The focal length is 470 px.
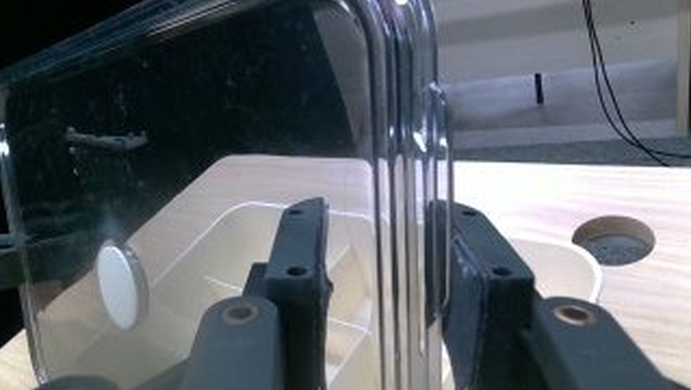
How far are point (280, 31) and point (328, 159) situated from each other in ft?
0.116

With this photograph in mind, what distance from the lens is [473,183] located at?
433 mm

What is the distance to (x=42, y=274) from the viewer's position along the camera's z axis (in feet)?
0.889

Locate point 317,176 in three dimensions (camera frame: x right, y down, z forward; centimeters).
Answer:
(-0.8, -0.5, 13.0)

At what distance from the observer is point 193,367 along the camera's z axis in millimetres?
59

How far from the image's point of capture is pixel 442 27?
4.937 ft

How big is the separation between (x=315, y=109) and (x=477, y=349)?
72 mm

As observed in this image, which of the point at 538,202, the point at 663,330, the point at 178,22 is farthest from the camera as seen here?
the point at 538,202

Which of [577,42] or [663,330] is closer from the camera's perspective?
[663,330]

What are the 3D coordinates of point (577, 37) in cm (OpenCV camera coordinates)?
(63.5, -43.0, 131.0)

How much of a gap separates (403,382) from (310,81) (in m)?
0.074

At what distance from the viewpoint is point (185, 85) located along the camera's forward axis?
0.573 ft

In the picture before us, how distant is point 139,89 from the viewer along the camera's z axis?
19.4 centimetres

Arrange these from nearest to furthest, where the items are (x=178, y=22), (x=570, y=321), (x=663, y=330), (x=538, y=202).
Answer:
1. (x=570, y=321)
2. (x=178, y=22)
3. (x=663, y=330)
4. (x=538, y=202)

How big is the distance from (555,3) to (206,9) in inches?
53.63

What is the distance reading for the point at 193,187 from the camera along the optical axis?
186 millimetres

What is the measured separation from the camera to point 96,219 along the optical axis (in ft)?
0.771

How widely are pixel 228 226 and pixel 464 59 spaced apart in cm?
149.3

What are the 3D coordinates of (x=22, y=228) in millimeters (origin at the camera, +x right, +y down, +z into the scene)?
(-192, 20, 274)

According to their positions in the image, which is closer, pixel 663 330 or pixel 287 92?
pixel 287 92

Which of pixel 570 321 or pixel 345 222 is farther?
pixel 345 222

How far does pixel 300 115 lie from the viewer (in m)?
0.130

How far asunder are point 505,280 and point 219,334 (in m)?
0.045
